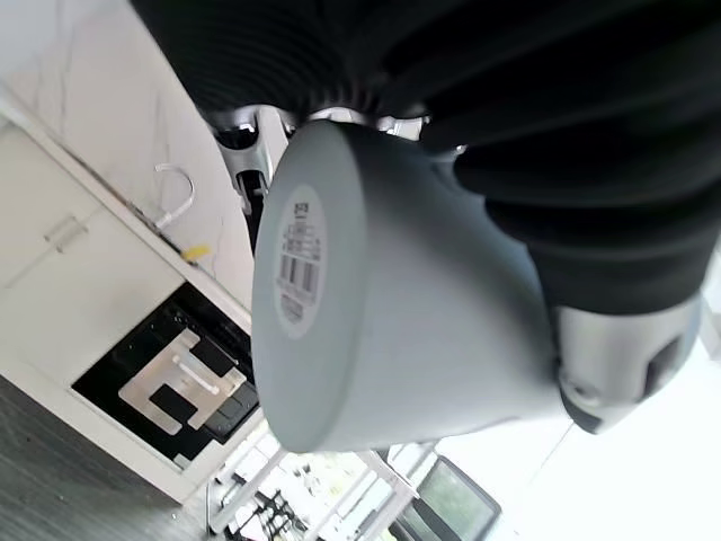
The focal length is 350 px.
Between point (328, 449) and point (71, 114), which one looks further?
point (71, 114)

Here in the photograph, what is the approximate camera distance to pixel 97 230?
138.7 centimetres

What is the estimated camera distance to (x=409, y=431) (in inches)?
3.21

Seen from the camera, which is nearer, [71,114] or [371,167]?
[371,167]

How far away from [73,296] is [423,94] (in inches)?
68.45

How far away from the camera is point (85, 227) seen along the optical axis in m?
1.372

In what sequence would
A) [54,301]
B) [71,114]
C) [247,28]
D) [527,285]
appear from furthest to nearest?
1. [71,114]
2. [54,301]
3. [527,285]
4. [247,28]

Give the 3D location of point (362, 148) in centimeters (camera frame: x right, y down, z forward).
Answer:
(-0.1, -3.1, 7.8)

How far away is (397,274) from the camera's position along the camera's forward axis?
0.072m

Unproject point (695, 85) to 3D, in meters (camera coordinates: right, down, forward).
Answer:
(0.043, -0.027, 0.045)

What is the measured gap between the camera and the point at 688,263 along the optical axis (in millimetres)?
61

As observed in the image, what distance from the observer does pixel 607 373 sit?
3.16 inches

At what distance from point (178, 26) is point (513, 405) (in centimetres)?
11.1

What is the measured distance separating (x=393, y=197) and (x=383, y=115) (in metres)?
0.027

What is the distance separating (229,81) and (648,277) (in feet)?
0.306

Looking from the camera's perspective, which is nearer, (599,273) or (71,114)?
(599,273)

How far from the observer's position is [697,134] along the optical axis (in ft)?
0.158

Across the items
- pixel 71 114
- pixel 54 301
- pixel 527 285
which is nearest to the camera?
pixel 527 285

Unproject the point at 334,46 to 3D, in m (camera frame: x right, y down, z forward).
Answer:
(-0.006, -0.045, 0.066)

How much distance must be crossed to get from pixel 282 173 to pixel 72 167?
172.9 centimetres

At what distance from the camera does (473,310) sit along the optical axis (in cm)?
8.0

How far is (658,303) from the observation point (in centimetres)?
6.7
